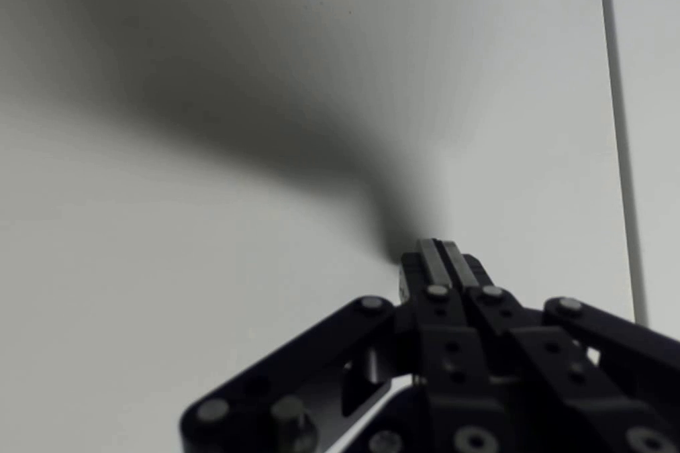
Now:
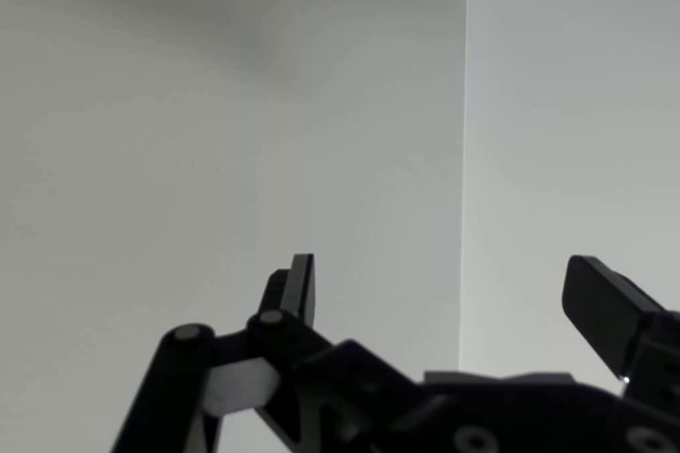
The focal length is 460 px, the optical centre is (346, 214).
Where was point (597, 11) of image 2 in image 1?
out of view
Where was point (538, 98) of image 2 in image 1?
out of view
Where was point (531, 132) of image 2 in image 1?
out of view
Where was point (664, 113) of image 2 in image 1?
out of view
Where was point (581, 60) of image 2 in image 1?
out of view
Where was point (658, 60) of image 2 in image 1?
out of view
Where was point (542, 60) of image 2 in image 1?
out of view
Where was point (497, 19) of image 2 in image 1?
out of view
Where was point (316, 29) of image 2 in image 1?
out of view
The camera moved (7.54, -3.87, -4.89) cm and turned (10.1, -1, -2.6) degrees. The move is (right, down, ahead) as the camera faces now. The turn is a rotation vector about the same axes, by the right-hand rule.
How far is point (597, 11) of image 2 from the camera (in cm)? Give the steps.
Match in image 1: out of view, so can't triangulate
Depth by eye ~ 43.1 cm
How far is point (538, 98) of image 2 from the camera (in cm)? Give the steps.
Match in image 1: out of view, so can't triangulate
Depth by eye ~ 41.0 cm
